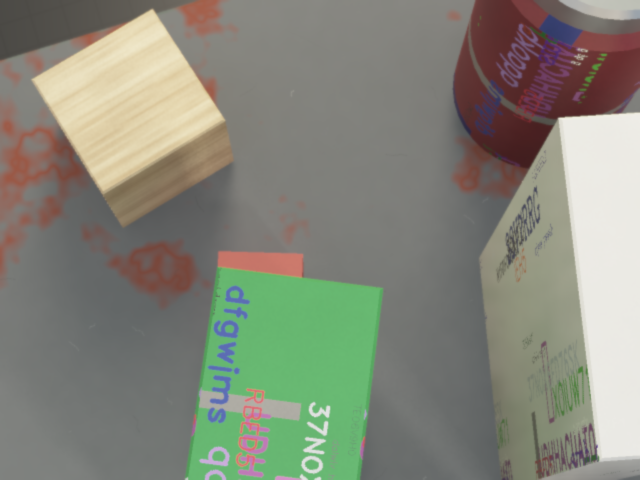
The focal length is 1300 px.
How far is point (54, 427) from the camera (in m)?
0.490
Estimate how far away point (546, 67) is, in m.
0.410
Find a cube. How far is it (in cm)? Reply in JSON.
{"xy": [137, 117], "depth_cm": 46.5}
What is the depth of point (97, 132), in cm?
46.4
